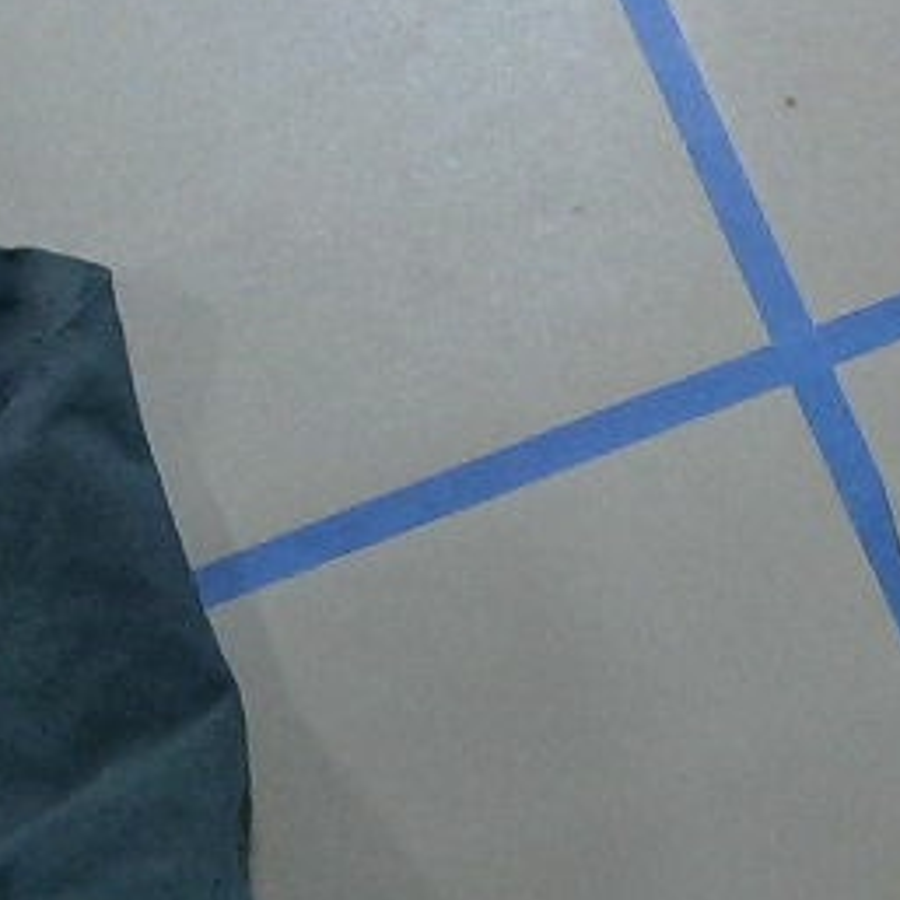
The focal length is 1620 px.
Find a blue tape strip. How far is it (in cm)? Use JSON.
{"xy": [733, 383], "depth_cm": 35.2}
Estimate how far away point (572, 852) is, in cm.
33.8
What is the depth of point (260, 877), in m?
0.344
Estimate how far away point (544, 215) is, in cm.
36.4
